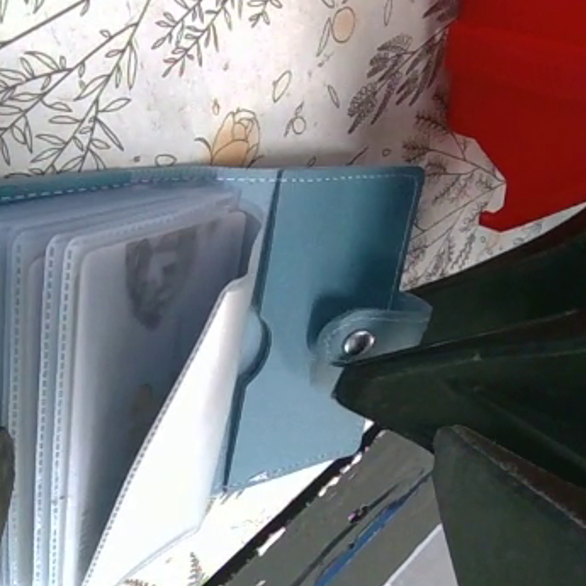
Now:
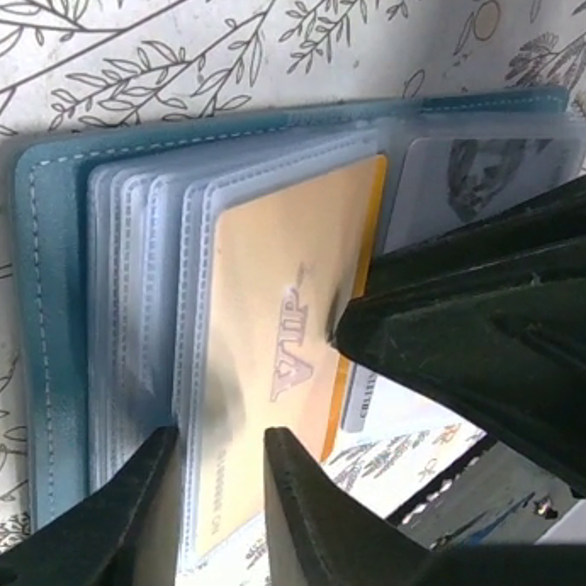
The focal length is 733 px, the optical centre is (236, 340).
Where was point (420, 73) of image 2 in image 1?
[287, 74]
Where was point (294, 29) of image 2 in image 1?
[165, 37]
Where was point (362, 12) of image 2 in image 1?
[227, 21]
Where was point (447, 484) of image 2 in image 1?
[358, 457]
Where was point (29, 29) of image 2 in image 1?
out of view
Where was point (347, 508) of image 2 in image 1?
on the gripper
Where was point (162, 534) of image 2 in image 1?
on the gripper
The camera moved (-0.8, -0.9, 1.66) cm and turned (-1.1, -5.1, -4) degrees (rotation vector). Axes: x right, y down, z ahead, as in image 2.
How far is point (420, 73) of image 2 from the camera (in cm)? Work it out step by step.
In image 1: (287, 74)
Lens distortion: small
Without the rotation = (287, 74) rotated by (1.1, 5.1, 4) degrees = (373, 61)
Disparity in x = 373 − 420 = -47 px
Pixels from centre = 373 − 236 = 137 px
Depth = (focal length × move right − pixels from centre × move ahead) / disparity = (733 × (-0.8) − 137 × 1.66) / (-47) = (-586.4 − 227.42) / (-47) = -813.82 / (-47) = 17.3 cm
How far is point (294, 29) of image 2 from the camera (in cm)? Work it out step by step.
In image 1: (165, 37)
Lens distortion: small
Without the rotation = (165, 37) rotated by (1.1, 5.1, 4) degrees = (252, 19)
Disparity in x = 252 − 294 = -42 px
Pixels from centre = 252 − 236 = 16 px
Depth = (focal length × move right − pixels from centre × move ahead) / disparity = (733 × (-0.8) − 16 × 1.66) / (-42) = (-586.4 − 26.56) / (-42) = -612.96 / (-42) = 14.6 cm
